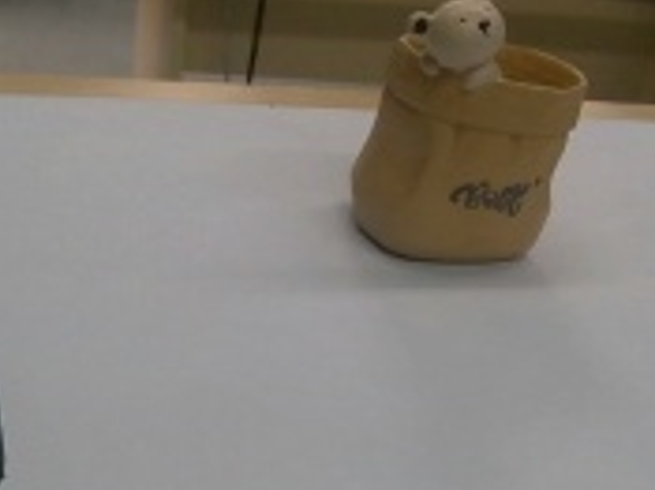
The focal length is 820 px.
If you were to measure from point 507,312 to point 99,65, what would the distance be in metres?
2.761

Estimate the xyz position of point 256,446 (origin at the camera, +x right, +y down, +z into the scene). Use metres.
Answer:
(-0.020, 0.057, 0.227)

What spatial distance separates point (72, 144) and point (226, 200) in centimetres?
8.9

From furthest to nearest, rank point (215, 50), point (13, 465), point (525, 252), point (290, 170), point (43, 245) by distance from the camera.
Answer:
point (215, 50), point (290, 170), point (525, 252), point (43, 245), point (13, 465)

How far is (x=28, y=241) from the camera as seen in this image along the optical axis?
1.015 feet

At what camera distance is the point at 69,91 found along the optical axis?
0.508 m

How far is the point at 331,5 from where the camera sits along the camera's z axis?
1729mm

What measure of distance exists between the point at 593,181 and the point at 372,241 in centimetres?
17.3

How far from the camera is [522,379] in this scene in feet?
0.912

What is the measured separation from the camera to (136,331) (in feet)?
0.878

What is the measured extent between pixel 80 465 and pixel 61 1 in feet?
11.920

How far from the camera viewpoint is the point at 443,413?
0.834 feet

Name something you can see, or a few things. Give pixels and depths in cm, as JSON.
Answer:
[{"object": "cup", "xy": [465, 155], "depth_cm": 31.4}]

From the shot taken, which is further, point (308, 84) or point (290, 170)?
point (308, 84)

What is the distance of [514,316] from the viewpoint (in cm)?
31.5

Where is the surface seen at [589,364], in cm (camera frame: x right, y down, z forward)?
(9.5, 4.4, 29.3)

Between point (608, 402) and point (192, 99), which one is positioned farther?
point (192, 99)

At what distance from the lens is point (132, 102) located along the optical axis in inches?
18.00
